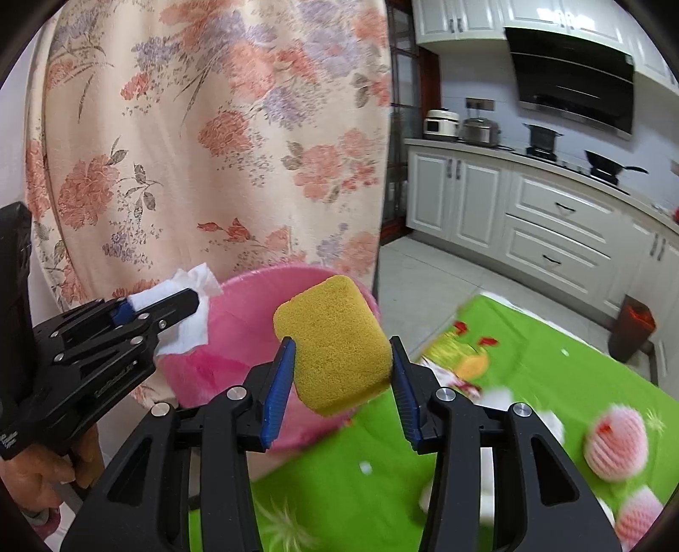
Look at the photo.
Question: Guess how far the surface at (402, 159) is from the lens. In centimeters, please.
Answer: about 193.2 cm

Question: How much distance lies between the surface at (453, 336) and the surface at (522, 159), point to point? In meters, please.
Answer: about 1.355 m

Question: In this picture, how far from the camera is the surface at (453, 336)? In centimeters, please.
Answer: about 33.4 cm

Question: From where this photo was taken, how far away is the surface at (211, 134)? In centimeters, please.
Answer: about 30.0 cm

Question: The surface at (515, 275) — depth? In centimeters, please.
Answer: about 143.5 cm

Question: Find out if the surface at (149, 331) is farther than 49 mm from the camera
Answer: yes

